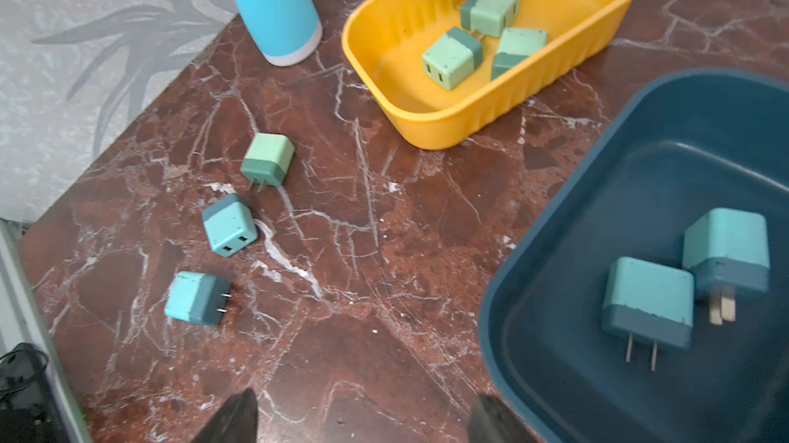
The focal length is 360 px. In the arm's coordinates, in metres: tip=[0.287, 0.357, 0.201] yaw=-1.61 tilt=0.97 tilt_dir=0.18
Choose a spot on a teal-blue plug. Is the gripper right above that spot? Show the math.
Teal-blue plug: pixel (649, 290)
Going straight down, the gripper lands at: (441, 406)
Gap right in the image ~ 0.138 m
Gap up in the image ~ 0.061 m
Image right, in the arm's axes = (cos(yaw), sin(yaw)) = (cos(-1.61), sin(-1.61)) = (-0.039, -0.999)
Image up, in the arm's axes = (-sin(yaw), cos(yaw)) = (0.999, -0.039)
Move = gap right * image right + gap up * image up = 0.138 * (-0.039, -0.999) + 0.061 * (0.999, -0.039) = (0.056, -0.140) m
New position = tip + move = (0.287, 0.357) + (0.056, -0.140) = (0.343, 0.217) m
Distance to move = sqrt(0.056**2 + (-0.140)**2) = 0.151 m
Lined up (within 0.02 m)? 0.151 >= 0.02, so no
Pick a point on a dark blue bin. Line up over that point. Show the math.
Dark blue bin: pixel (744, 434)
Going straight down, the gripper lands at: (441, 406)
Gap right in the image ~ 0.171 m
Gap up in the image ~ -0.011 m
Image right, in the arm's axes = (cos(yaw), sin(yaw)) = (cos(-1.61), sin(-1.61)) = (-0.039, -0.999)
Image up, in the arm's axes = (-sin(yaw), cos(yaw)) = (0.999, -0.039)
Move = gap right * image right + gap up * image up = 0.171 * (-0.039, -0.999) + (-0.011) * (0.999, -0.039) = (-0.018, -0.170) m
New position = tip + move = (0.287, 0.357) + (-0.018, -0.170) = (0.269, 0.187) m
Distance to move = sqrt((-0.018)**2 + (-0.170)**2) = 0.171 m
Lined up before the move (within 0.02 m)? 0.171 >= 0.02, so no
